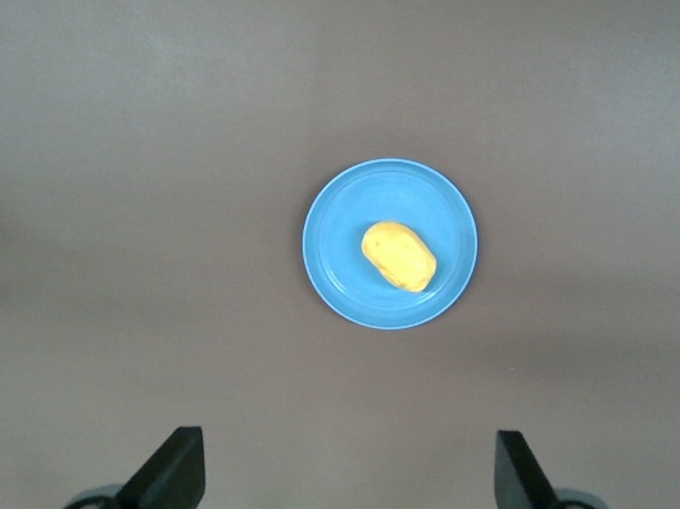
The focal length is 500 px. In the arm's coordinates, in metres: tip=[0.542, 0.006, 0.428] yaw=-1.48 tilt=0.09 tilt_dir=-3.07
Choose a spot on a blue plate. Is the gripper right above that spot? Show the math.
Blue plate: at (385, 189)
Going straight down, the gripper lands at: (373, 242)
Error right in the image ≈ 0.013 m
Error up in the image ≈ 0.055 m
Image right, in the arm's axes = (cos(yaw), sin(yaw)) = (cos(-1.48), sin(-1.48)) = (0.091, -0.996)
Image up, in the arm's axes = (-sin(yaw), cos(yaw)) = (0.996, 0.091)
Move = error right · image right + error up · image up = 0.013 · (0.091, -0.996) + 0.055 · (0.996, 0.091) = (0.056, -0.008) m
Goal = tip + move = (0.542, 0.006) + (0.056, -0.008) = (0.598, -0.002) m
Length of the move = √(0.056² + (-0.008)²) = 0.057 m
Lined up (within 0.02 m)? 0.057 ≥ 0.02, so no
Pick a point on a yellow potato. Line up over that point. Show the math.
Yellow potato: at (393, 246)
Going straight down, the gripper lands at: (373, 242)
Error right in the image ≈ 0.021 m
Error up in the image ≈ -0.004 m
Image right, in the arm's axes = (cos(yaw), sin(yaw)) = (cos(-1.48), sin(-1.48)) = (0.091, -0.996)
Image up, in the arm's axes = (-sin(yaw), cos(yaw)) = (0.996, 0.091)
Move = error right · image right + error up · image up = 0.021 · (0.091, -0.996) + (-0.004) · (0.996, 0.091) = (-0.002, -0.021) m
Goal = tip + move = (0.542, 0.006) + (-0.002, -0.021) = (0.540, -0.015) m
Length of the move = √((-0.002)² + (-0.021)²) = 0.021 m
Lined up already (within 0.02 m)? 0.021 ≥ 0.02, so no
